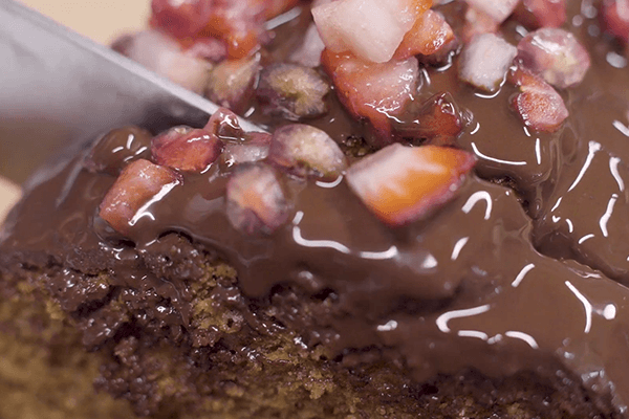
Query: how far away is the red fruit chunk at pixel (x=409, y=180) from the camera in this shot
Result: 11.6 centimetres.
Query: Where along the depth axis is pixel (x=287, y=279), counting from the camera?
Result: 12.2 centimetres.
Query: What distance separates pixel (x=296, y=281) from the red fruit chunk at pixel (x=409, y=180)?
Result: 2.1 centimetres.
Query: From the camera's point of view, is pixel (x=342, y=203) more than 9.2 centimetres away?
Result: Yes.
